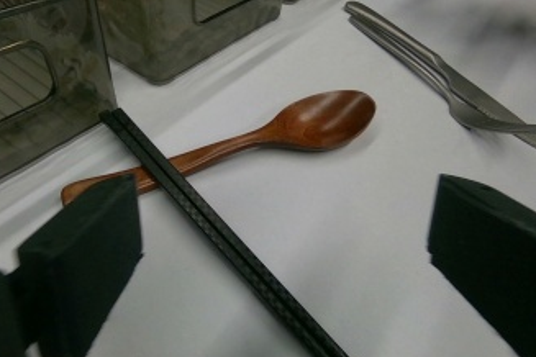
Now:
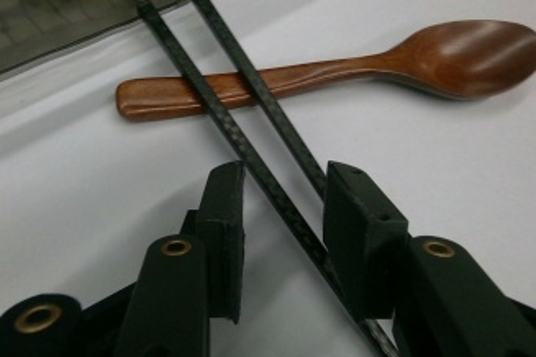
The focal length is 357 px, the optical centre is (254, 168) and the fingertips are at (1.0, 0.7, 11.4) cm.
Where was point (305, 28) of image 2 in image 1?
[204, 120]
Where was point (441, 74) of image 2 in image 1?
[308, 134]
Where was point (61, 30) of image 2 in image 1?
[13, 156]
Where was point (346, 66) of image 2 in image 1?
[234, 143]
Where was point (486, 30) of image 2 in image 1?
[329, 99]
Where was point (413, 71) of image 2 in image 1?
[285, 136]
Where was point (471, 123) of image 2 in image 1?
[336, 165]
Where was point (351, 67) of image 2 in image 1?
[238, 143]
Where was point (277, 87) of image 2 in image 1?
[184, 168]
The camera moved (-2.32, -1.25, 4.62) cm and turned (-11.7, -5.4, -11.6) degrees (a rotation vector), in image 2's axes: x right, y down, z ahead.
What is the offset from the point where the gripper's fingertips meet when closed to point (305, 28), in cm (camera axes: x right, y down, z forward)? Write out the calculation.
In image 1: (204, 120)
Lens distortion: small
Without the rotation = (204, 120) rotated by (11.7, 5.4, 11.6) degrees = (255, 37)
Disparity in x = 255 - 305 = -50 px
Pixels from centre = 255 - 254 = 1 px
Depth = (focal length · move right - pixels from centre · move ahead) / disparity = (357 · (-2.32) - 1 · 4.62) / (-50) = (-828.24 - 4.62) / (-50) = -832.86 / (-50) = 16.7 cm
Right of the camera = (x - centre x) · depth / focal length = (305 - 254) · 16.7 / 357 = 2.4 cm
Down from the camera = (y - centre y) · depth / focal length = (28 - 168) · 16.7 / 357 = -6.5 cm
Offset = (right, down, depth) - fingertips = (2.4, -6.5, 16.7) - (1.0, 0.7, 11.4) = (1.4, -7.2, 5.3) cm
Between the fingers? no
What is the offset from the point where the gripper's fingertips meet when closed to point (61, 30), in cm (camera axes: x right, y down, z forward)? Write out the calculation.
In image 1: (13, 156)
Lens distortion: small, but the parallax is too slight for a reliable depth
Depth ≈ 13.3 cm
Right of the camera = (x - centre x) · depth / focal length = (61 - 254) · 13.3 / 357 = -7.2 cm
Down from the camera = (y - centre y) · depth / focal length = (30 - 168) · 13.3 / 357 = -5.1 cm
Offset = (right, down, depth) - fingertips = (-7.2, -5.1, 13.3) - (1.0, 0.7, 11.4) = (-8.2, -5.8, 1.9) cm
Between the fingers? no
